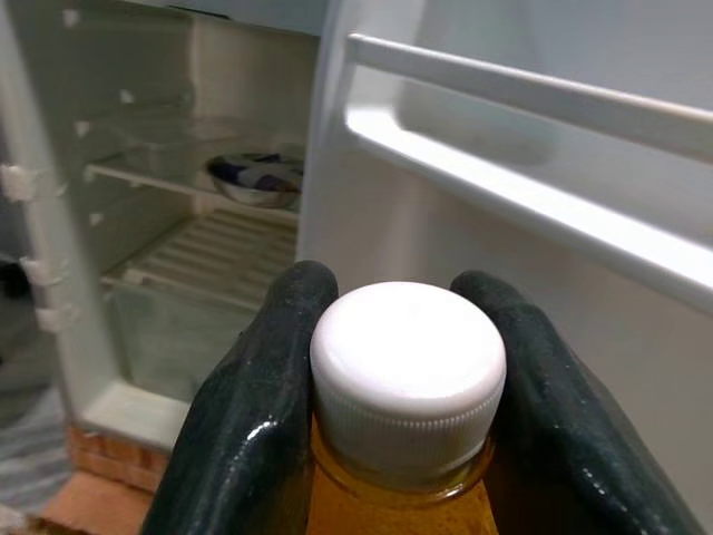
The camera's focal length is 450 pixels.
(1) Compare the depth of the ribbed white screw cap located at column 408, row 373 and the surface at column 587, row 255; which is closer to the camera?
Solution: the ribbed white screw cap located at column 408, row 373
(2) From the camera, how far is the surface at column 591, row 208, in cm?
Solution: 18.2 centimetres
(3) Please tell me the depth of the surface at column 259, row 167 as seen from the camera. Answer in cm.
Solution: 59.4 centimetres
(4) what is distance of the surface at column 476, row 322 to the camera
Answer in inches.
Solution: 2.7 inches
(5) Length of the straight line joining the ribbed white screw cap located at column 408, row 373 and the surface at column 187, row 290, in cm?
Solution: 65.5 centimetres
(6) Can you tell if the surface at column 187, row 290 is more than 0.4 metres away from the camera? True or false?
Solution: true
